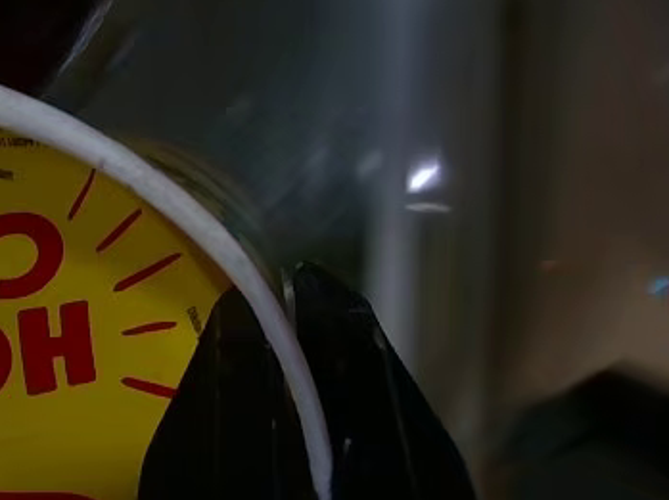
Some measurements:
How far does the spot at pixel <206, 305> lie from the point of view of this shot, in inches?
I'd estimate 4.2 inches.
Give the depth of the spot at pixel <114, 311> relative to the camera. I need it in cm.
The spot at pixel <114, 311> sits about 10.5 centimeters away.
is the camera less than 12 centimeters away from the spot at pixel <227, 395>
Yes.
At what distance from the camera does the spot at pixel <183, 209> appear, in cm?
Estimated at 8.0 centimeters.
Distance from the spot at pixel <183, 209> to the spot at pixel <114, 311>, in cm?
3.1 centimeters or so.
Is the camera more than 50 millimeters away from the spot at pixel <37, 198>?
Yes.
